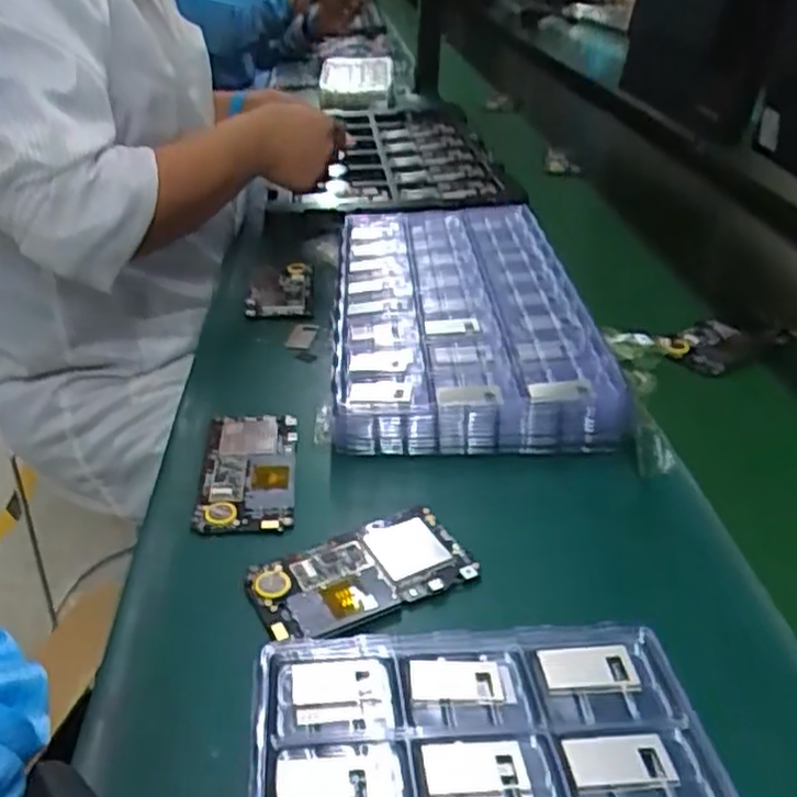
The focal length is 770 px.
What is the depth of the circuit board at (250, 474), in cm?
53.4
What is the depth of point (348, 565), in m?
0.443
